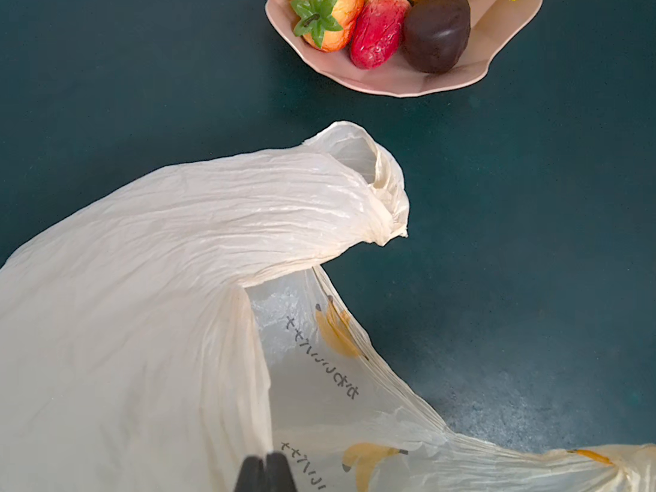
[request] Work out how far pixel 148,6 is from the camera's viewpoint.
A: 890 mm
B: 410 mm
[reply] B
[request] Length of the straight line joining pixel 251,90 and pixel 148,6?
A: 22 mm
B: 147 mm
C: 42 mm
D: 78 mm
[reply] B
[request] distance pixel 500,158 and pixel 623,111
A: 126 mm
B: 218 mm
[reply] A
[request] please estimate depth for pixel 618,112
A: 158 mm
B: 263 mm
C: 95 mm
D: 438 mm
[reply] D
[request] How far apart, point to point, are pixel 618,112 and pixel 321,35?
A: 293 mm
B: 158 mm
[reply] A
[request] Report the depth value at pixel 251,90.
A: 401 mm
B: 836 mm
[reply] A
[request] Depth estimate for pixel 500,158, please.
A: 1271 mm
B: 726 mm
C: 415 mm
D: 237 mm
[reply] C
